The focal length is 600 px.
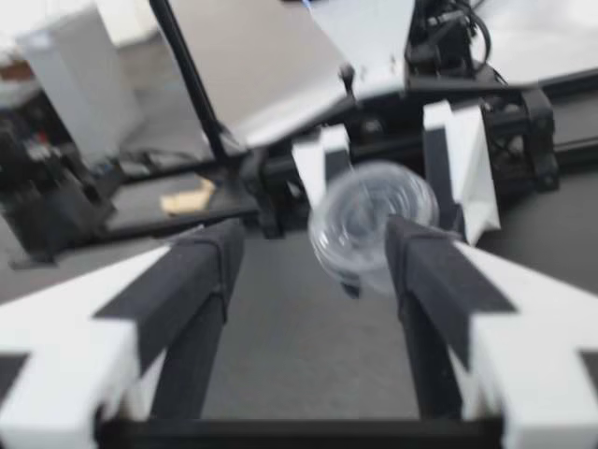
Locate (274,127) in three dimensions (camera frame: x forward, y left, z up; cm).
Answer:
(91.0, 3.4, 16.1)

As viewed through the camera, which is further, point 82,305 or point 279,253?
point 279,253

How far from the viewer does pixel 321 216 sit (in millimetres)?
214

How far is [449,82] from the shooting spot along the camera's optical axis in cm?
29.1

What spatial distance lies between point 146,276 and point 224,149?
0.819 metres

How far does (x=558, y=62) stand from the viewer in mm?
802

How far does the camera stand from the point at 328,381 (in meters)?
0.452

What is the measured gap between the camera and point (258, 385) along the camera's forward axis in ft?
1.547

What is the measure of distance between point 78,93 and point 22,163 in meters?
3.161

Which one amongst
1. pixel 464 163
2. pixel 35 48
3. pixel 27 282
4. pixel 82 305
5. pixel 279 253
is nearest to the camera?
pixel 82 305

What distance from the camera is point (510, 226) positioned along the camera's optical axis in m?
0.547

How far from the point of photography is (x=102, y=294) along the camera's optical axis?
0.078 meters

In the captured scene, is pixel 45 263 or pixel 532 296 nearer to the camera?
pixel 532 296

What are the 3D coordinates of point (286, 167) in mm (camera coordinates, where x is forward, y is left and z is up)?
(307, 5, 34)

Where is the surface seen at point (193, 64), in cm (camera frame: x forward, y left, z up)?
(83.3, 14.3, 23.6)

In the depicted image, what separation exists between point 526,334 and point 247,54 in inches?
32.89

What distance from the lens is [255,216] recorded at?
0.712 m

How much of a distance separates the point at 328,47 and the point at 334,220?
69.8cm

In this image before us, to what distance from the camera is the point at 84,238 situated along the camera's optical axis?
2.599 feet

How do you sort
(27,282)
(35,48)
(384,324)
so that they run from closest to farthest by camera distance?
1. (384,324)
2. (27,282)
3. (35,48)

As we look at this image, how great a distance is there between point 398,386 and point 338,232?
0.249 metres

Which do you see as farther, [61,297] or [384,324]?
[384,324]

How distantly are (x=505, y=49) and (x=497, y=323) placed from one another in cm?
92.3
